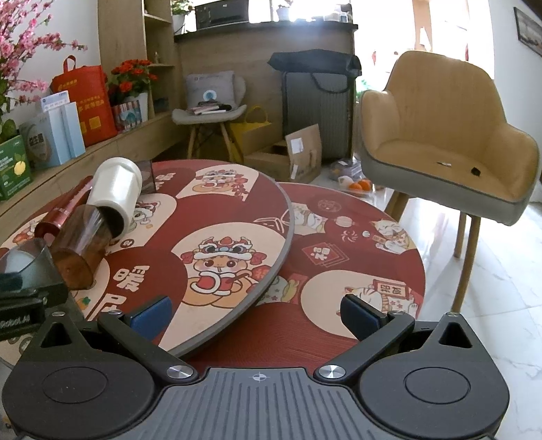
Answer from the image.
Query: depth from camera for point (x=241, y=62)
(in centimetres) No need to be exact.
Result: The camera is 166 cm from point (x=241, y=62).
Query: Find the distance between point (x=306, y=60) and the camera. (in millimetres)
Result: Maybe 1415 mm.
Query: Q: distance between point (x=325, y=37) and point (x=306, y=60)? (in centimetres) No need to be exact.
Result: My estimate is 35 cm.
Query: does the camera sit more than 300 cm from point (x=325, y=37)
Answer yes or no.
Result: No
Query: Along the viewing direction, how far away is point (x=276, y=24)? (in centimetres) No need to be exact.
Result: About 147 cm from the camera.
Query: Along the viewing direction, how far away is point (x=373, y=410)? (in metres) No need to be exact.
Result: Depth: 0.04 m.
